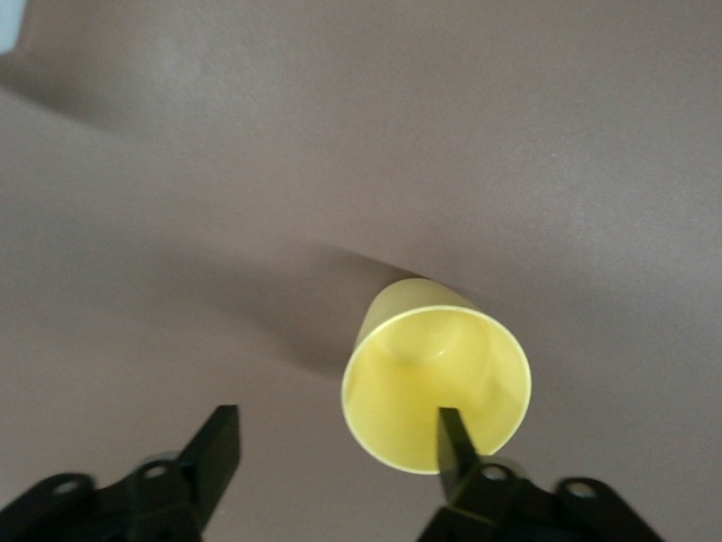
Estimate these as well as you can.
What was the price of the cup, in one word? Unknown
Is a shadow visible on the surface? Yes, a shadow is visible on the surface.
does the camera sit more than 40 cm from the cup @ (434, 373) no
Which is nearer to the camera, would you say: the point at (610, 490) or the point at (271, 236)? The point at (610, 490) is nearer the lens.
What distance separates the cup @ (434, 373) from the point at (610, 490), in centimetres? About 15.0 cm.
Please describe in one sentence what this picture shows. The picture shows a yellow cup on a plain greyish-brown surface, with two black gripper fingers at the bottom edge and a small part of a pale object in the upper left corner.
the depth at the point at (606, 375), in centimetres? That's 26.5 cm.
